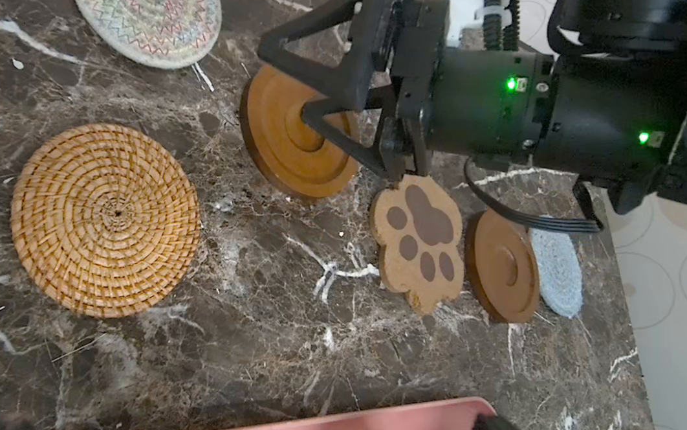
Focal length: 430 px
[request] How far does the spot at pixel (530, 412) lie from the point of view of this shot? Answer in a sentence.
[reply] The spot at pixel (530, 412) sits about 0.478 m away.
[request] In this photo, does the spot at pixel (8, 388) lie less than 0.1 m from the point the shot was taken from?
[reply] No.
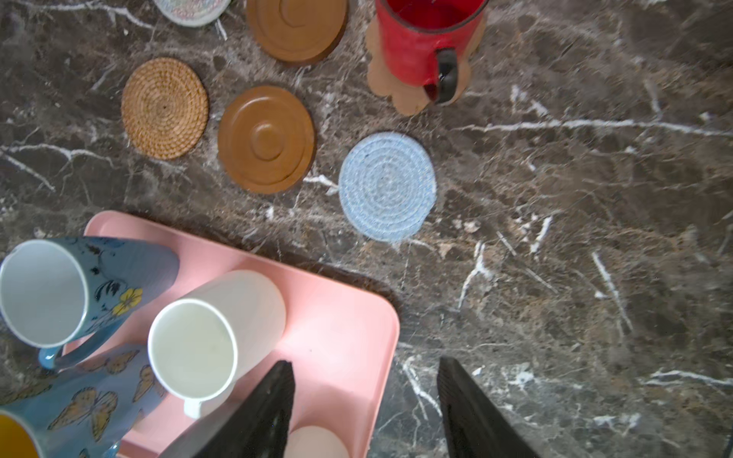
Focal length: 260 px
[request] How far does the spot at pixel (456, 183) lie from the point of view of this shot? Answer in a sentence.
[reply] The spot at pixel (456, 183) sits about 0.273 m away.
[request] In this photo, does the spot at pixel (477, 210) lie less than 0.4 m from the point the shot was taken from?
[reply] Yes.
